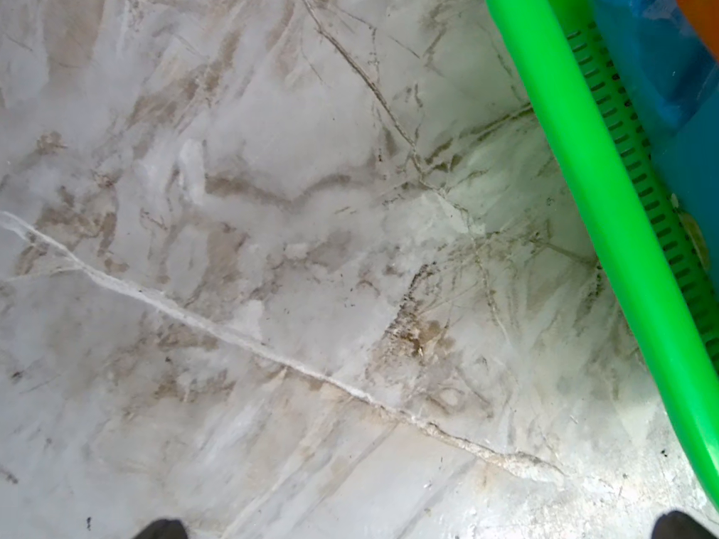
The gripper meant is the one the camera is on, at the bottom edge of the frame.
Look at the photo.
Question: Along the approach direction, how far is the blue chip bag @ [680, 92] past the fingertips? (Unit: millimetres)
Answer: 105 millimetres

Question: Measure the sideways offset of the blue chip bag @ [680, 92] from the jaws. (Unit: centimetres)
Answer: Right 8.8 centimetres

